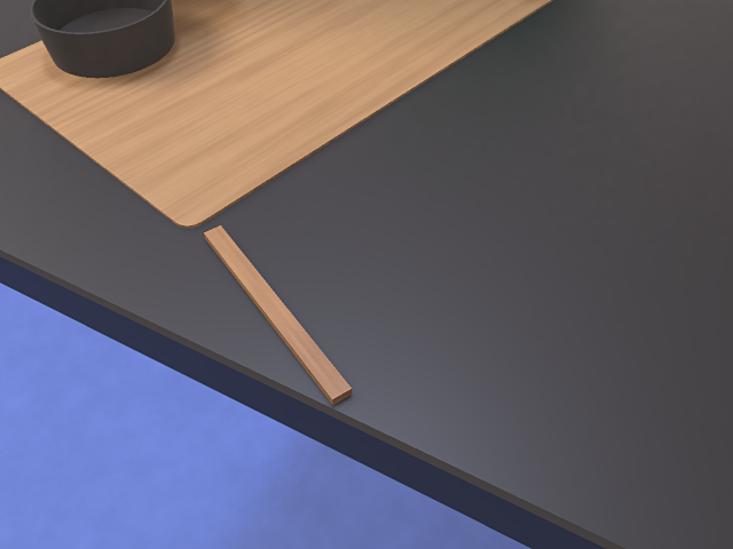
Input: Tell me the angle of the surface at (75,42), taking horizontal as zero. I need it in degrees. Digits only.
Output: 86
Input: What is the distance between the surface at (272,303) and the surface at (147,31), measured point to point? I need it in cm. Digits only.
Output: 20.2
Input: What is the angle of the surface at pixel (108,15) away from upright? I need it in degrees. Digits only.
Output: 89
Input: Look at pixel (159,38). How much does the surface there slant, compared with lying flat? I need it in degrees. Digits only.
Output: 83
